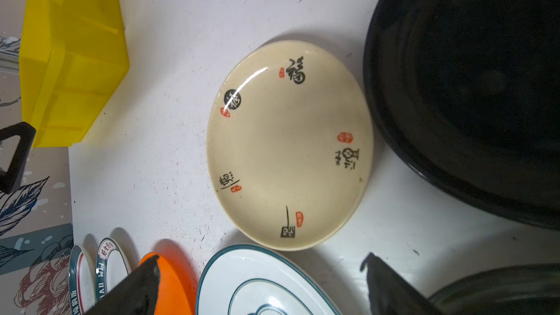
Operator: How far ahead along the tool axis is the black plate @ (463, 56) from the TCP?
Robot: Roughly 5.4cm
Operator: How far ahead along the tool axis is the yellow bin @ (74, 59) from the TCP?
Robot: Roughly 26.5cm
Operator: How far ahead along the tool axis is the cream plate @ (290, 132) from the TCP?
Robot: Roughly 9.9cm
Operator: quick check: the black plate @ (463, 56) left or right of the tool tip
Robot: Right
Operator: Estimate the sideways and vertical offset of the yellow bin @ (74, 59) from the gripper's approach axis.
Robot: Left by 27.3cm / up by 6.0cm
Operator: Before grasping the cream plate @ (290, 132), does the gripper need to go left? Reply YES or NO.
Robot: NO
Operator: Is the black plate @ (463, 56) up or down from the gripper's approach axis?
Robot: Up
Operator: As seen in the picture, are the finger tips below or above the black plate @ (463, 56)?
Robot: Below
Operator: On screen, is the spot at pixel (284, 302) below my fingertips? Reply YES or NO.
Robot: YES
